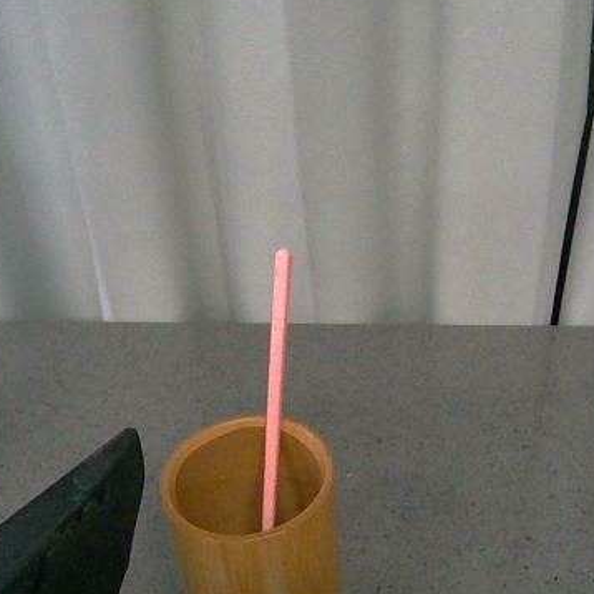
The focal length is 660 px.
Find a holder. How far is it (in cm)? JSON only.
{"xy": [256, 574], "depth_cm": 27.8}
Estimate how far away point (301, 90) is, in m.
0.54
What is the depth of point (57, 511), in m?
0.08
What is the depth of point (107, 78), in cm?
54.5
